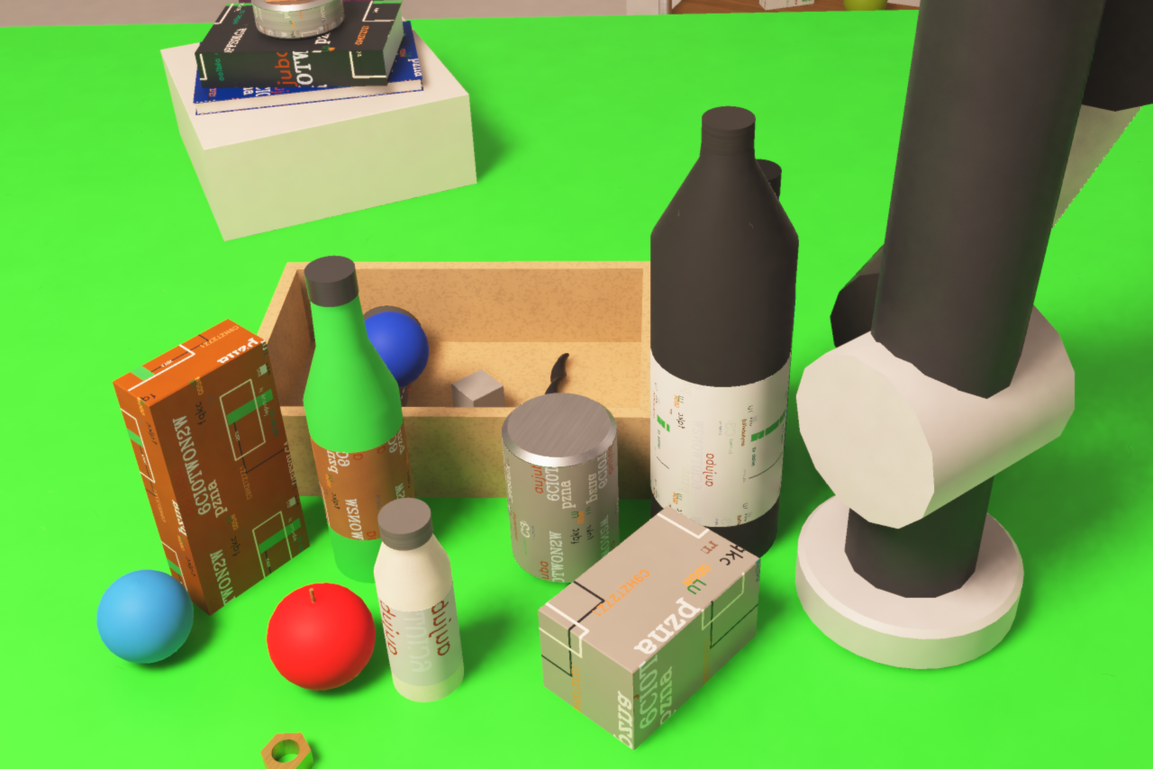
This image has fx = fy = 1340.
Can you tell how far the spot at (363, 664) is from the camera? Round it.

82 centimetres

Can you tell how far the spot at (125, 768) is from the camera? Round it.

79 centimetres

Can you tell how far the spot at (26, 204) is from the camera? Round it.

134 centimetres

Can you tell how far the box seen at (649, 625) is from the camera? Round it.

77 centimetres

Can you tell how far the spot at (41, 24) is from the camera? Round it.

372 centimetres

Can you tell how far the book seen at (306, 60) is from the camera? Round it.

126 centimetres

What's the z-distance of the cube seen at (478, 391) from the camera? Round it.

102 centimetres

